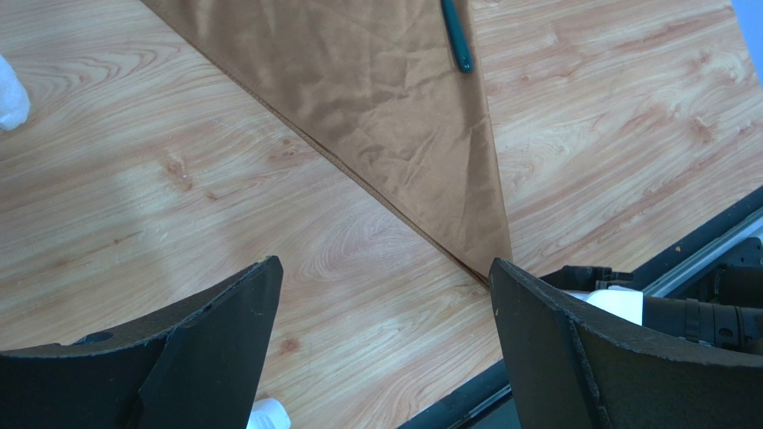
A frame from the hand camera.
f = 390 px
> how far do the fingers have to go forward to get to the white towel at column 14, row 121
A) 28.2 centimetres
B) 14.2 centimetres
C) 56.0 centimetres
B
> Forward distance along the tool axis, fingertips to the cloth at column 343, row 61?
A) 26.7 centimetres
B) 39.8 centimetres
A
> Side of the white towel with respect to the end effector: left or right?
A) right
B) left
B
